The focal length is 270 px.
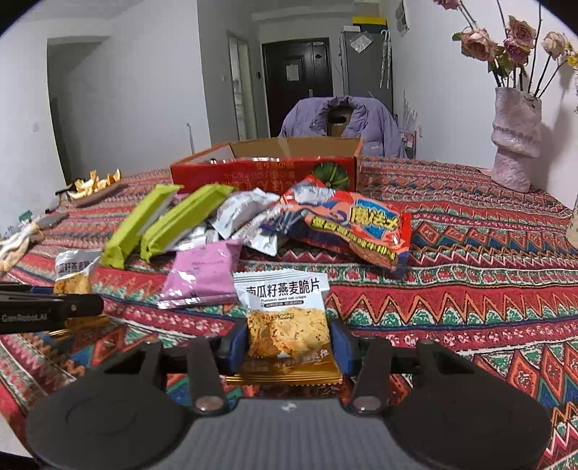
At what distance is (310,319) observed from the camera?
0.139 meters

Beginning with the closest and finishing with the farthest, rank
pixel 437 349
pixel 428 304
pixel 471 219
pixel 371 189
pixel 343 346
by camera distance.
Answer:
pixel 437 349 < pixel 343 346 < pixel 428 304 < pixel 471 219 < pixel 371 189

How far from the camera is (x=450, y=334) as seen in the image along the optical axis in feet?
0.553

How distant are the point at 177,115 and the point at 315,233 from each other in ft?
10.021

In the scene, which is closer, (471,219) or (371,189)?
(471,219)

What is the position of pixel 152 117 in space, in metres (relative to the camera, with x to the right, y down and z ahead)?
(-1.638, -1.694, 2.542)

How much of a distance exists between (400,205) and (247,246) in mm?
230

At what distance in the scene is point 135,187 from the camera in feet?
2.072

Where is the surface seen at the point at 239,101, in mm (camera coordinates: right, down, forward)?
(-744, -2329, 3373)

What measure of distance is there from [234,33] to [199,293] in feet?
13.430

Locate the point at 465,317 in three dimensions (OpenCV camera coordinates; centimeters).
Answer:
(14.0, 4.5, 17.9)

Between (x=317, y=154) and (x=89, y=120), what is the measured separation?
3.957 meters

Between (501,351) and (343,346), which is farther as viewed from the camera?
(501,351)

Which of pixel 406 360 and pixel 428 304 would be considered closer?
pixel 406 360

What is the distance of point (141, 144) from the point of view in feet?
9.030

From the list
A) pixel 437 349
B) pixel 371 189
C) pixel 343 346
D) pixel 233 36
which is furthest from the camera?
pixel 233 36

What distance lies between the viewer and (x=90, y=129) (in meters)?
2.677

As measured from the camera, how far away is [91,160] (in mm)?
2958

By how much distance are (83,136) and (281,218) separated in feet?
14.127

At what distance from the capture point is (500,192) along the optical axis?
0.426m

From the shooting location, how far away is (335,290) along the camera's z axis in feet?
0.729

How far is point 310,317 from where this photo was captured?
13.9cm

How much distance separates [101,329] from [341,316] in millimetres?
214
